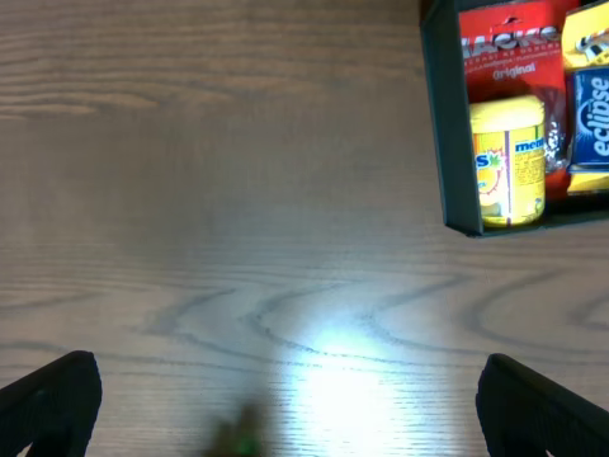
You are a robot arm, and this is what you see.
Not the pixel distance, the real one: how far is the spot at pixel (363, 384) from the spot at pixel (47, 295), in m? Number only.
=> 0.33
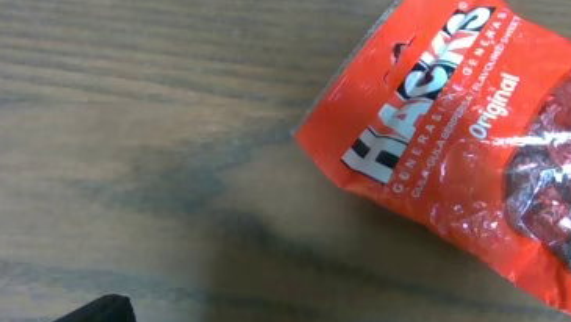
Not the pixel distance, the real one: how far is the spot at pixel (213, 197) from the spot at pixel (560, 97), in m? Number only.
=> 0.14
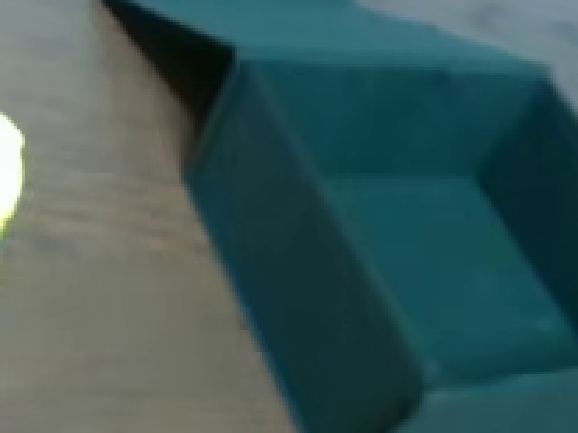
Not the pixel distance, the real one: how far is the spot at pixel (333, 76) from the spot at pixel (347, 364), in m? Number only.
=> 0.15
